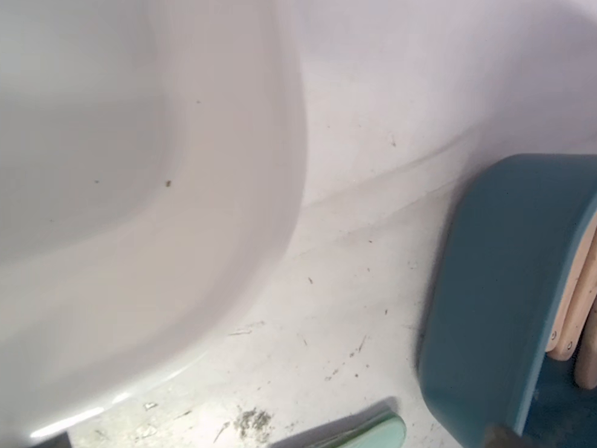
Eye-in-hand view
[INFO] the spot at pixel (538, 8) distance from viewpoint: 20.9cm
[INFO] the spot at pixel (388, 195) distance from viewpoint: 19.2cm
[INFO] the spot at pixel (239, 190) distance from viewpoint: 15.7cm
